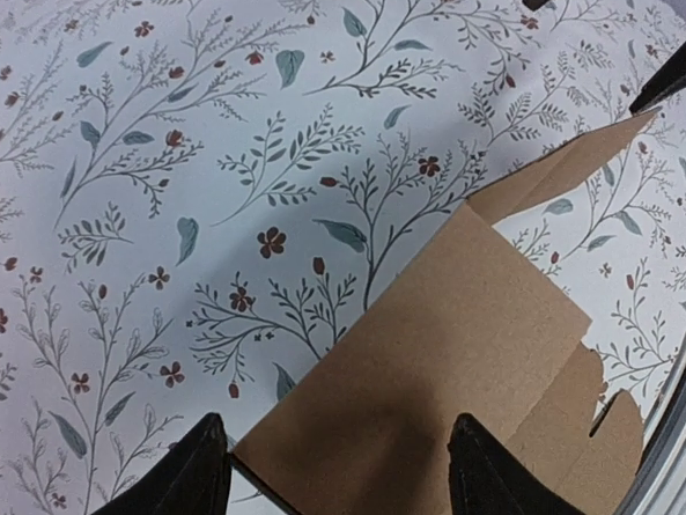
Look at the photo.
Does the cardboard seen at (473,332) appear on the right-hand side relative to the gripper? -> Yes
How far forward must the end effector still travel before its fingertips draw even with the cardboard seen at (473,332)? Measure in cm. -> About 2.4 cm.
